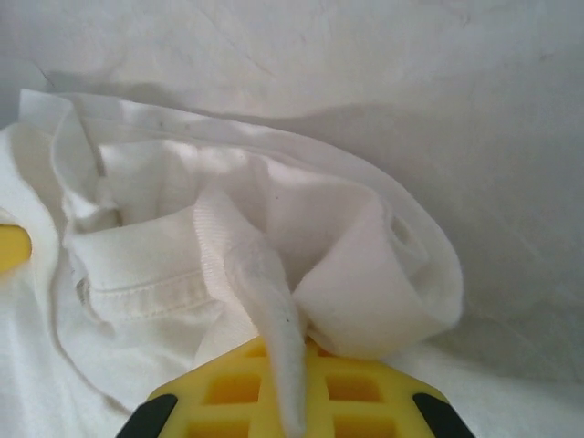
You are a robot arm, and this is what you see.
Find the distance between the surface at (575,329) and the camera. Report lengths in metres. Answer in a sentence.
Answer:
From the look of it, the surface at (575,329) is 0.081 m from the camera.
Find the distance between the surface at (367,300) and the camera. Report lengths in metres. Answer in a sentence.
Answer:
From the look of it, the surface at (367,300) is 0.081 m from the camera.
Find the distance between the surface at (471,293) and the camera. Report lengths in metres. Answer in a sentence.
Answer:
From the look of it, the surface at (471,293) is 0.092 m from the camera.
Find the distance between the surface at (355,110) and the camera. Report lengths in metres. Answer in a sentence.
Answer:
From the look of it, the surface at (355,110) is 0.103 m from the camera.
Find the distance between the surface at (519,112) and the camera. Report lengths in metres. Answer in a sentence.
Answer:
From the look of it, the surface at (519,112) is 0.083 m from the camera.
